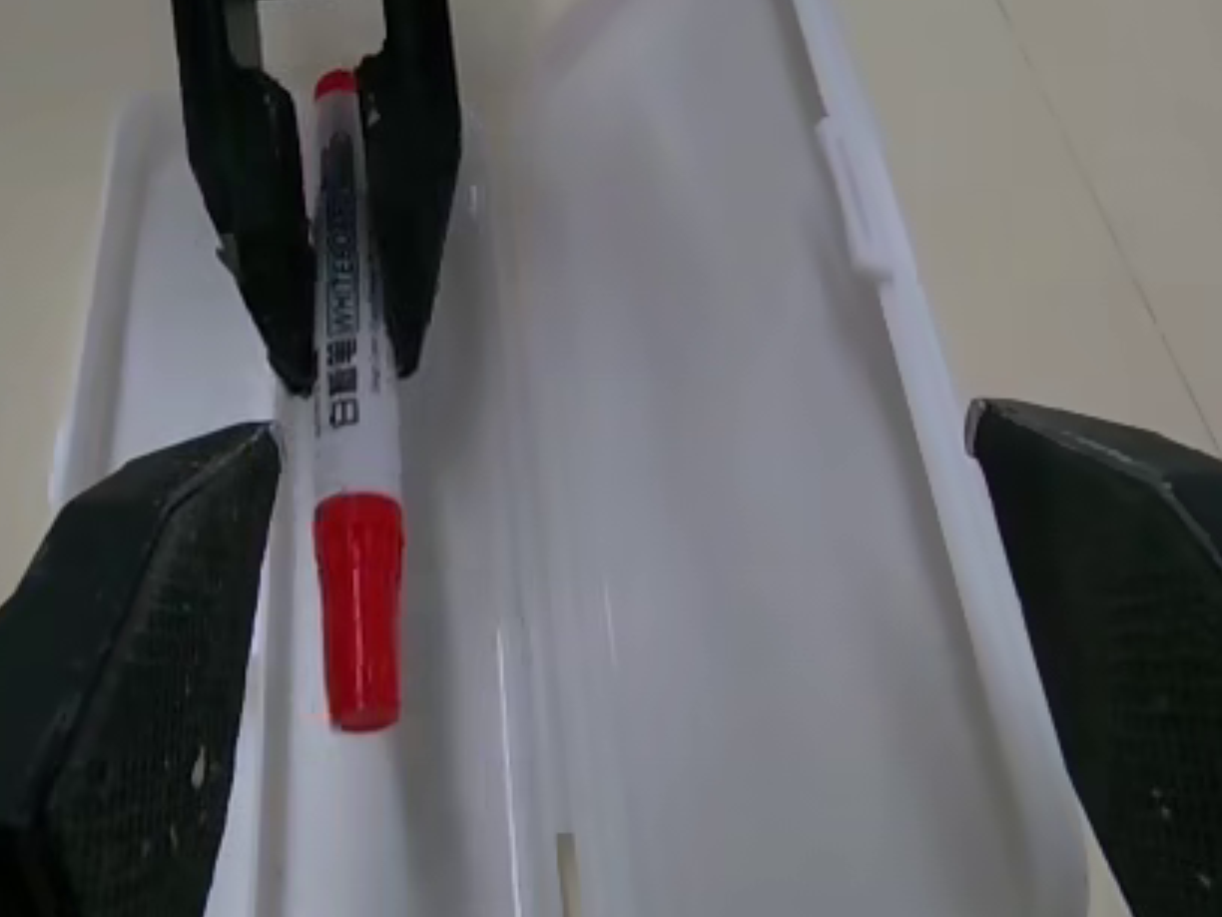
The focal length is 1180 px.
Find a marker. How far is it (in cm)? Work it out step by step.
Pixel: (357, 397)
Edges: (315, 403), (396, 403)
Size in pixels = 396 - 315 = 81 px
Physical size ≈ 1.3 cm
Distance from the camera = focal length · physical size / size in pixels = 1180 · 1.3 / 81 = 18.9 cm
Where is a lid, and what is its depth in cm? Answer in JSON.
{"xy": [717, 636], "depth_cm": 18.2}
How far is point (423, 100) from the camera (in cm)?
18.4
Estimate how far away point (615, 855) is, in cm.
19.9
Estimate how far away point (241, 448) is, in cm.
9.5
